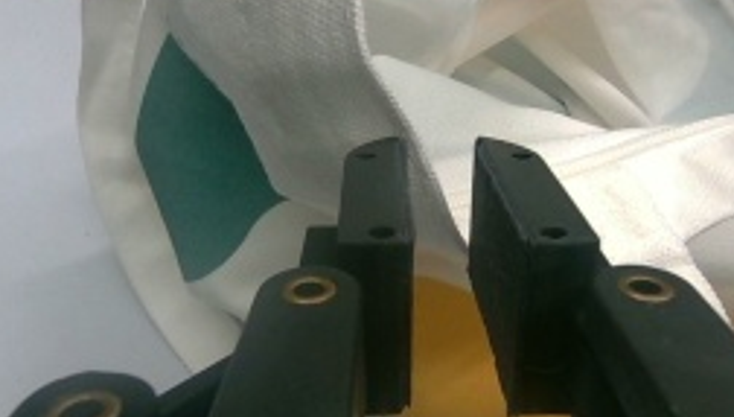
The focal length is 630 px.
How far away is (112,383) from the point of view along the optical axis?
6.5 centimetres

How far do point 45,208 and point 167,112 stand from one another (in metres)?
0.109

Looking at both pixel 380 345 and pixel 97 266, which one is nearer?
pixel 380 345

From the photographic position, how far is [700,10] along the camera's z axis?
28.7cm

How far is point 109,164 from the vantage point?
8.90 inches

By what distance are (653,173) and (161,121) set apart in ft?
0.451

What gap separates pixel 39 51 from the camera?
342 mm

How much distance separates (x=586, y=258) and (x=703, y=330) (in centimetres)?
1.7

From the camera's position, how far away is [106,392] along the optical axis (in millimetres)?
64

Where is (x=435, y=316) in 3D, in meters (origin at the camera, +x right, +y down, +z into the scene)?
(0.021, 0.032, 0.188)

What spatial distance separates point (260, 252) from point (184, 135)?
41 mm

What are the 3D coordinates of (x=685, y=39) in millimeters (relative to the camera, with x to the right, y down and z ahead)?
(150, -79, 290)

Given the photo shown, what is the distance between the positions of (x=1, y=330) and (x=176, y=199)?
8.4 cm

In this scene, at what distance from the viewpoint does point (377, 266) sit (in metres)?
0.083

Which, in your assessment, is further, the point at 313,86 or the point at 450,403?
the point at 450,403

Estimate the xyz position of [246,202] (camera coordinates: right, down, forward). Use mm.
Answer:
(-35, -2, 185)

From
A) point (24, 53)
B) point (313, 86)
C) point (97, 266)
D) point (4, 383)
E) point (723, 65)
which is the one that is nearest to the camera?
point (313, 86)

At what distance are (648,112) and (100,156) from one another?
0.239 meters

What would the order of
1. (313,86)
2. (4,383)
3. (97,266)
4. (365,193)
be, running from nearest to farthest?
(365,193)
(313,86)
(4,383)
(97,266)

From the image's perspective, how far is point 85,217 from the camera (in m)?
0.264

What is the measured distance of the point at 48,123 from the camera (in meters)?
0.302

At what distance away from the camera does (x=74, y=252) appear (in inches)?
9.85

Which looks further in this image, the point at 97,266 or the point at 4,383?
the point at 97,266
